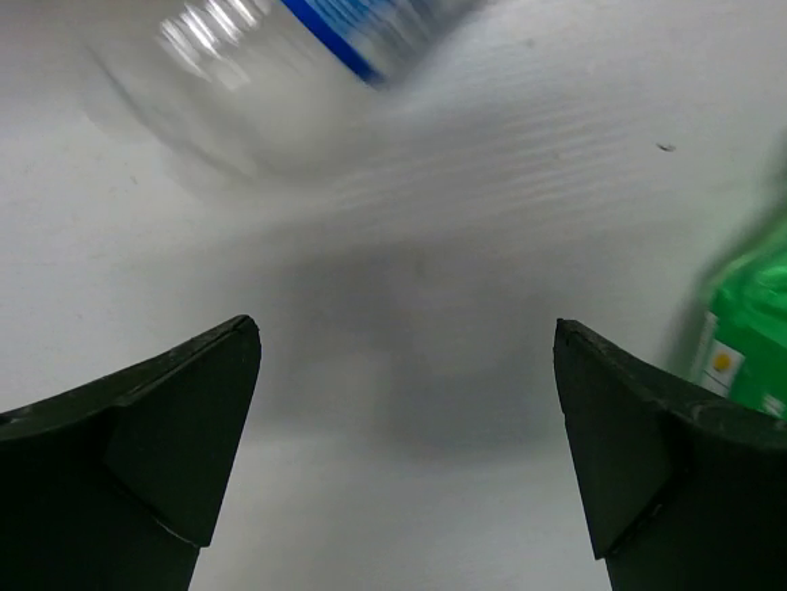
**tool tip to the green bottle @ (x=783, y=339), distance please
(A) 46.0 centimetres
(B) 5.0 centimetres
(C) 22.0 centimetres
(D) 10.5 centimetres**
(D)

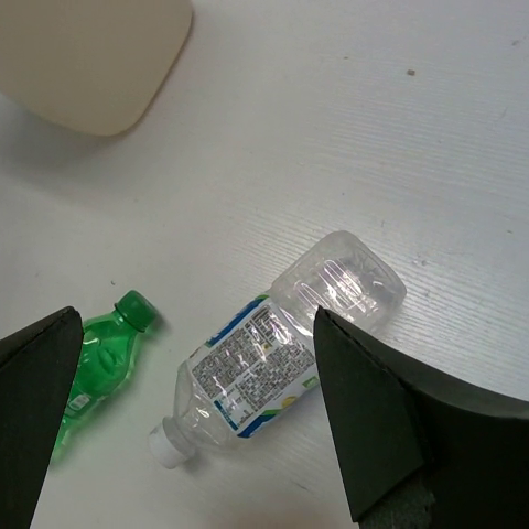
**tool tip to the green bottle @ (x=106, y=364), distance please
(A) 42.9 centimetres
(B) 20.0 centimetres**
(B)

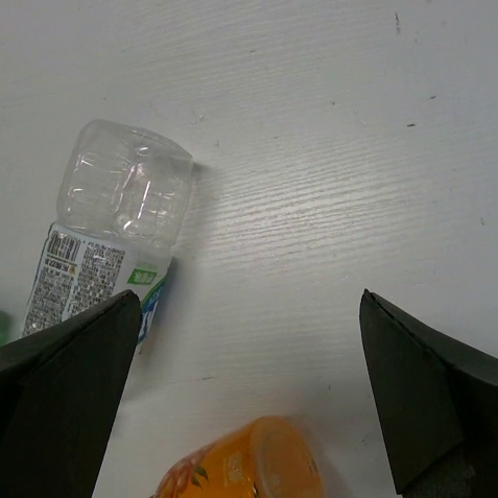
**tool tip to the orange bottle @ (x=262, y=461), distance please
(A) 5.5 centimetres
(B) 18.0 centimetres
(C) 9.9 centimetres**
(C)

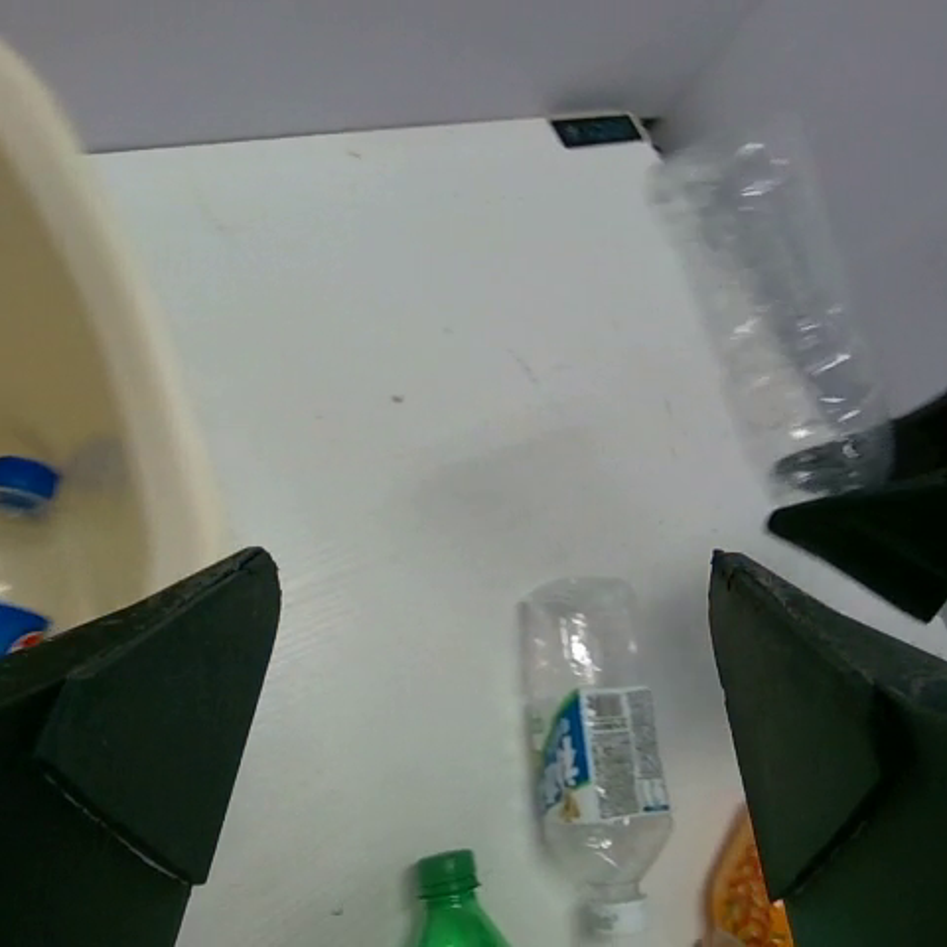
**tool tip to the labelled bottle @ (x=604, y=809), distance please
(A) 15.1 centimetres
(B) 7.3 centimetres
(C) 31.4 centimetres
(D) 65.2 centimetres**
(C)

